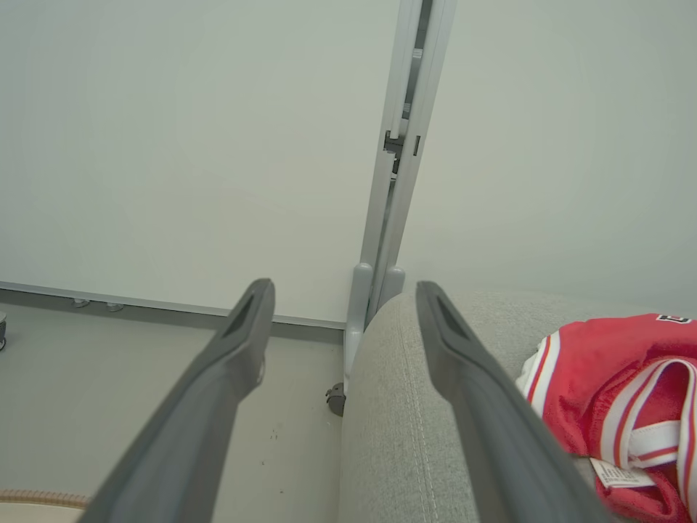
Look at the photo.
Give the depth of the partition post @ (394, 181) relative to the camera.
67.8 centimetres
Quick one: point (610, 187) or point (634, 69), which is farther out from the camera?
point (610, 187)
How far is point (127, 149) from me, looking through this camera?
63.6 centimetres
Can you tell if point (207, 450) is closer to the camera than point (425, 425)?
yes
